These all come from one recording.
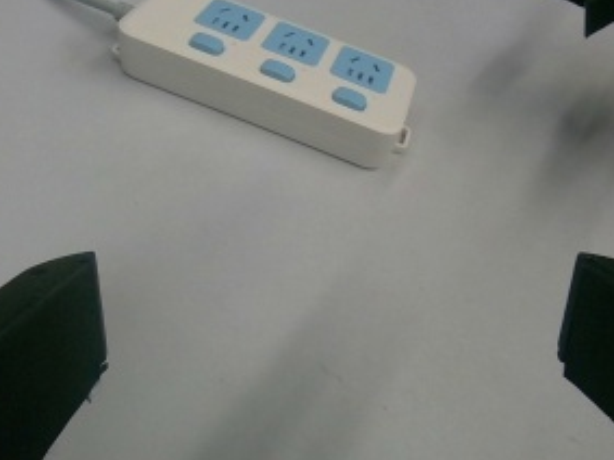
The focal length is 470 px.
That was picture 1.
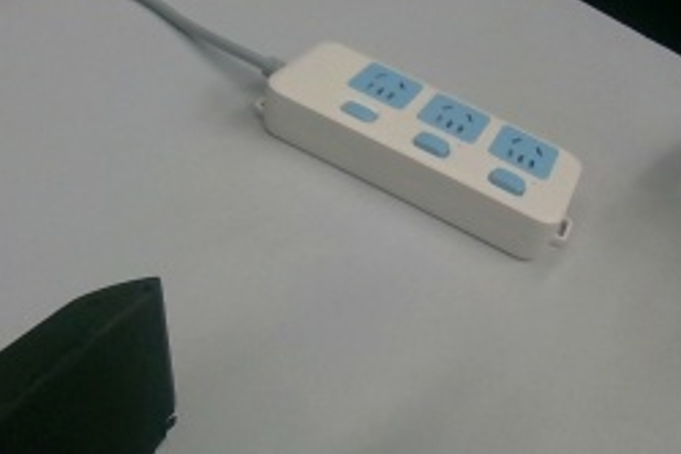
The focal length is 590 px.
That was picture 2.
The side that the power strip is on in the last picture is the right.
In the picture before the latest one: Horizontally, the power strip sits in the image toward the left.
